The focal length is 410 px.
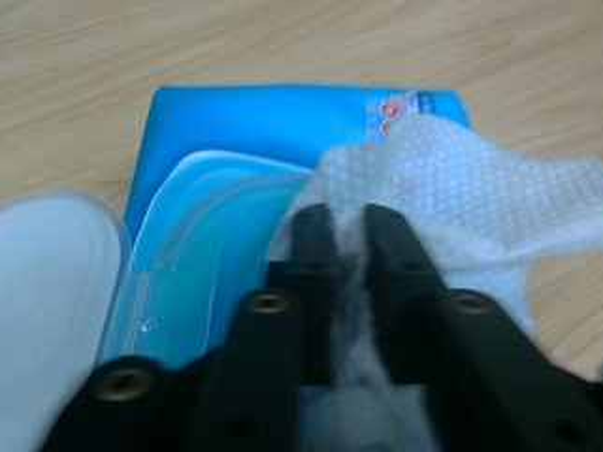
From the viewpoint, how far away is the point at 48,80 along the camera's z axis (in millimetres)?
242

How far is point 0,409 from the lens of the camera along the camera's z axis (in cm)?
9.2

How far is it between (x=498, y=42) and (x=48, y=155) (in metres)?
0.28

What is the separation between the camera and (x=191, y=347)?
3.45 inches

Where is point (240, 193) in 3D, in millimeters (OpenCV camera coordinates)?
(-17, -9, 118)

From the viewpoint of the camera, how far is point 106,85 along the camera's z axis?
23.9 centimetres

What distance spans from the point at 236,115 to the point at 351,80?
12.6cm

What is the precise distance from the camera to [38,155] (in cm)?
21.5

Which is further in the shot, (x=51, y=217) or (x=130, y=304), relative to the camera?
(x=51, y=217)

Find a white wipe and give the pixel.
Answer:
(490, 189)

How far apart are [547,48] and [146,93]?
0.25 meters

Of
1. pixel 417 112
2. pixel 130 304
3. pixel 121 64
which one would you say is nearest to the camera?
pixel 130 304

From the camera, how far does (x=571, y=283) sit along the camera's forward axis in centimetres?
18.1

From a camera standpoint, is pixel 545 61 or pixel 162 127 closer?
pixel 162 127

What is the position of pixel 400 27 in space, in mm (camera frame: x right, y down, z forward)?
(65, -130, 267)

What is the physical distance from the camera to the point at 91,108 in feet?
0.76

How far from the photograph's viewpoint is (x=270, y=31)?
0.26m

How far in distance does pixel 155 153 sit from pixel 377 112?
0.08m
